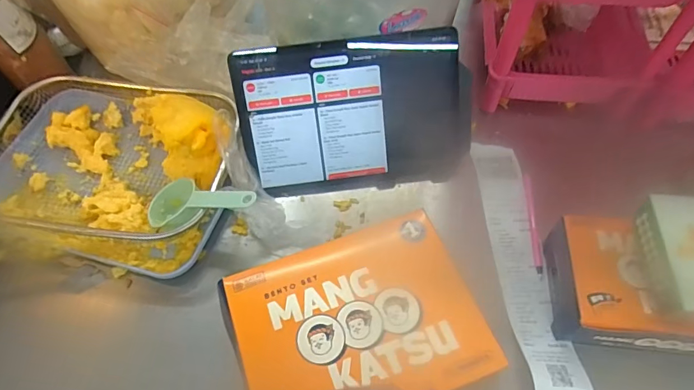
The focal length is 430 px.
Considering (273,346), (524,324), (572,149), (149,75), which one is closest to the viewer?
(273,346)

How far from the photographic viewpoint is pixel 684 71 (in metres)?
0.478

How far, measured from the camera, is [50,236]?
1.510ft

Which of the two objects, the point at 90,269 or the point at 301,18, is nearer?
the point at 90,269

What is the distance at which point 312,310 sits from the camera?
1.318 ft

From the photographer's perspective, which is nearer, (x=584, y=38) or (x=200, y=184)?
(x=200, y=184)

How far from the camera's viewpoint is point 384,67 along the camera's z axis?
1.580 feet

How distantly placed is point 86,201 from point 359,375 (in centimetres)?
36.2

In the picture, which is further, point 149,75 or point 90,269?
point 149,75

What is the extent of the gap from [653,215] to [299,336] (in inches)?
13.09

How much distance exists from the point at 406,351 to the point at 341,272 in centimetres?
9.5

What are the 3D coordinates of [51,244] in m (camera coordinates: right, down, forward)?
(-0.318, 0.053, 0.464)

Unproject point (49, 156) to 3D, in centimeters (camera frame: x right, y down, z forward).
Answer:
(-37.5, -4.9, 54.4)

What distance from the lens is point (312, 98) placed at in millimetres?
486

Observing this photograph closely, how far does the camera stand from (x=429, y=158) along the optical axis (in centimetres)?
52.1

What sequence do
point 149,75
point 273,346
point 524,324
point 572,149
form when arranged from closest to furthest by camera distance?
point 273,346 → point 524,324 → point 149,75 → point 572,149

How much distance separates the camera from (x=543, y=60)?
24.17 inches

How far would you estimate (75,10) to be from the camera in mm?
534

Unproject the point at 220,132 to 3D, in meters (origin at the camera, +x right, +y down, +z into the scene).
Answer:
(-0.135, -0.067, 0.462)

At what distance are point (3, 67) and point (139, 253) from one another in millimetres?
301

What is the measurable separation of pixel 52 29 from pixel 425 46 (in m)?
0.516

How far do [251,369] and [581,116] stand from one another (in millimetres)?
515

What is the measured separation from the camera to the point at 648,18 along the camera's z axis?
2.065ft
